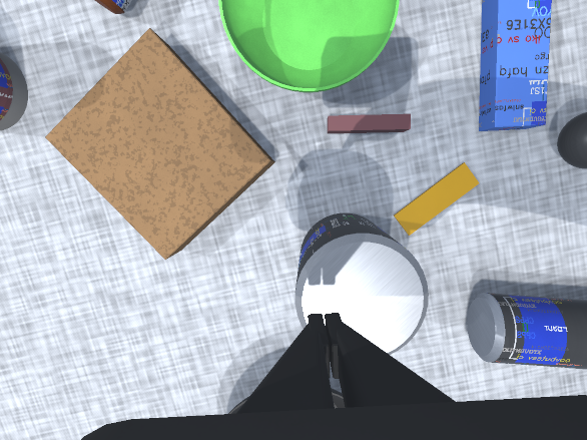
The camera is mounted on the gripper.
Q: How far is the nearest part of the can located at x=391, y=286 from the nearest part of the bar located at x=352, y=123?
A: 64 mm
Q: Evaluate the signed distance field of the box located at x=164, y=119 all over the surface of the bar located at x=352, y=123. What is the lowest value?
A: 48 mm
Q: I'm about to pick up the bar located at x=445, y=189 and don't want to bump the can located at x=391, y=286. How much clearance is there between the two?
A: 17 mm
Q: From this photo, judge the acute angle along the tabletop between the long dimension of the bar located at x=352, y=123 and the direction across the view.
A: 1 deg
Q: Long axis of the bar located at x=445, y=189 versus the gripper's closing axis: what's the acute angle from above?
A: 36 deg
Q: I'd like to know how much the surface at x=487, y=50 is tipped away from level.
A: 90 deg
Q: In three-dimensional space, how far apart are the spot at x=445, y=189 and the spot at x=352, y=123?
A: 95 mm
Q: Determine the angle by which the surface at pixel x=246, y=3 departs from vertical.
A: 42 deg
